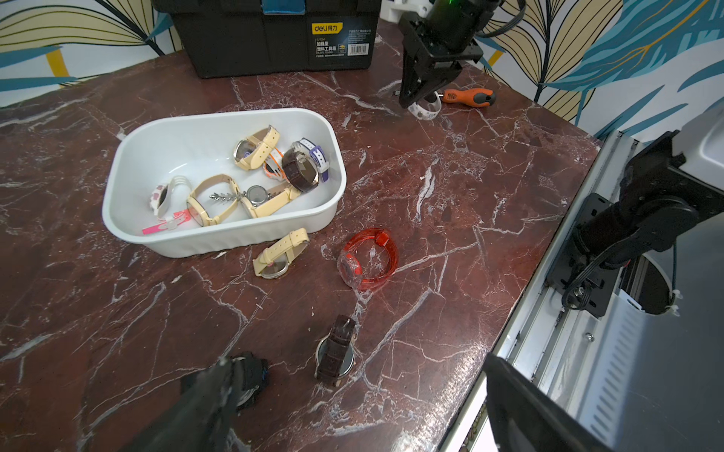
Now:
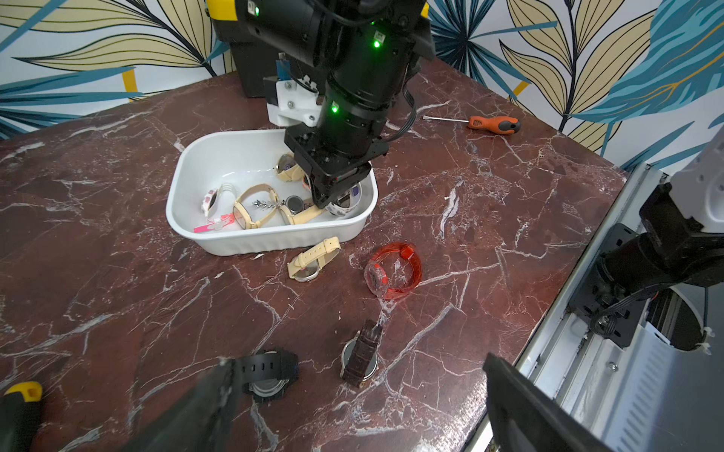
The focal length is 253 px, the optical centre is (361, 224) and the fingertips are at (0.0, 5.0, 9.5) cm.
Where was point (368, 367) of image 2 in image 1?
[343, 365]
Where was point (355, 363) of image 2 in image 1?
[327, 364]
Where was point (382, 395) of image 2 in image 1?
[361, 390]
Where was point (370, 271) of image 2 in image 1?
[342, 262]
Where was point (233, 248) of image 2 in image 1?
[189, 249]
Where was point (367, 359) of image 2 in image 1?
[339, 358]
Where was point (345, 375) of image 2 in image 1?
[318, 375]
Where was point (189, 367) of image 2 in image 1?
[146, 383]
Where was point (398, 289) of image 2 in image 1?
[373, 279]
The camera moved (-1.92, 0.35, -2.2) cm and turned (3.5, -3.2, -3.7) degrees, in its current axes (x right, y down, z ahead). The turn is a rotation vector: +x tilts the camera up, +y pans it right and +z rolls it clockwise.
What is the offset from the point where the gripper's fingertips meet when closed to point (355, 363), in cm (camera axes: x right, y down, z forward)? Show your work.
In image 1: (327, 364)
Lens distortion: small
With the camera's turn undone = (327, 364) rotated by (-3.5, 3.2, 3.7) degrees = (331, 382)
Parallax in x = 331 - 355 = -24 px
Pixels from centre = 331 - 361 = -30 px
Depth = (focal length * move right - pixels from centre * move ahead) / parallax = (253 * (-1.92) - (-30) * (-2.2)) / (-24) = (-485.76 - 66) / (-24) = -551.76 / (-24) = 23.0 cm
Right of the camera ~ -0.5 cm
Down from the camera ~ 11.8 cm
From the fingertips = (right, down, depth) - fingertips = (-0.5, 11.8, 23.0) - (0.0, 5.0, 9.5) = (-0.5, 6.8, 13.5) cm
Between the fingers? no
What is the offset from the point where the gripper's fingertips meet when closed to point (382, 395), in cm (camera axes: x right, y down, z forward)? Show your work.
In image 1: (361, 390)
Lens distortion: small
With the camera's turn undone = (361, 390) rotated by (-3.5, 3.2, 3.7) degrees = (364, 413)
Parallax in x = 364 - 382 = -18 px
Pixels from centre = 364 - 361 = 3 px
Depth = (focal length * move right - pixels from centre * move ahead) / parallax = (253 * (-1.92) - 3 * (-2.2)) / (-18) = (-485.76 - (-6.6)) / (-18) = -479.16 / (-18) = 26.6 cm
Right of the camera ~ 2.3 cm
Down from the camera ~ 16.8 cm
From the fingertips = (right, down, depth) - fingertips = (2.3, 16.8, 26.6) - (0.0, 5.0, 9.5) = (2.3, 11.8, 17.1) cm
Between the fingers? no
